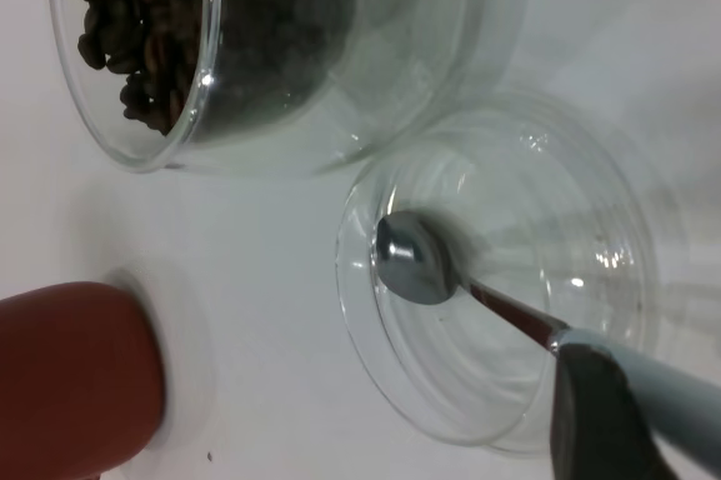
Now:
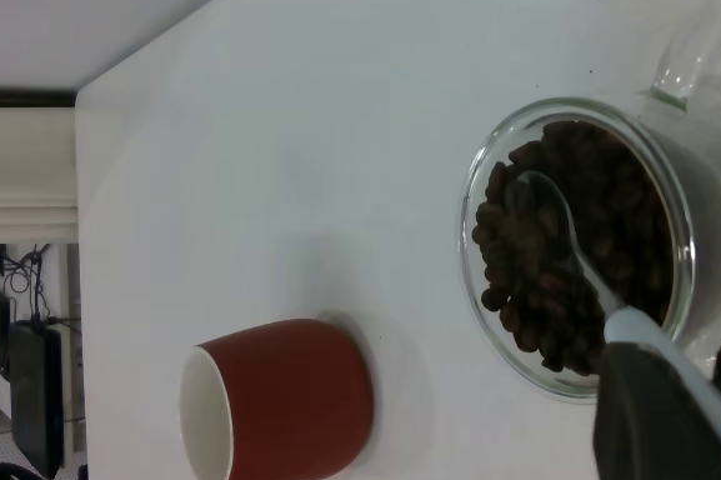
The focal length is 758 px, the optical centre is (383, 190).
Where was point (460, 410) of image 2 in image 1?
[235, 330]
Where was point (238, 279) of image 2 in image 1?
[37, 275]
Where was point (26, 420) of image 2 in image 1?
out of view
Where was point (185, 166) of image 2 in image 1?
out of view
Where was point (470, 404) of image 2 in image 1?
[241, 318]
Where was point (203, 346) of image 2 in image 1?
out of view
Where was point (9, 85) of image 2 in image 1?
out of view
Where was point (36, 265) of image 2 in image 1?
out of view
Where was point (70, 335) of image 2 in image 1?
out of view
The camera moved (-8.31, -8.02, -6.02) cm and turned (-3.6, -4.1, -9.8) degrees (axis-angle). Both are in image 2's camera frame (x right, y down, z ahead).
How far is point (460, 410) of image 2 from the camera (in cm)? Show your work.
Same point in image 1: (235, 330)
Lens distortion: small
Without the rotation = (235, 330) rotated by (3.6, 4.1, 9.8) degrees = (274, 258)
Shift in x = 274 − 460 = -186 px
Pixels from centre = 274 − 383 = -109 px
Depth = (focal length × move right − pixels from centre × move ahead) / shift = (758 × (-8.31) − (-109) × (-6.02)) / (-186) = (-6298.98 − 656.18) / (-186) = -6955.16 / (-186) = 37.4 cm
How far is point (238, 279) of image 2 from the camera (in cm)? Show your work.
Same point in image 1: (37, 275)
Lens distortion: small
Without the rotation = (37, 275) rotated by (3.6, 4.1, 9.8) degrees = (96, 172)
Shift in x = 96 − 238 = -142 px
Pixels from centre = 96 − 383 = -287 px
Depth = (focal length × move right − pixels from centre × move ahead) / shift = (758 × (-8.31) − (-287) × (-6.02)) / (-142) = (-6298.98 − 1727.74) / (-142) = -8026.72 / (-142) = 56.5 cm
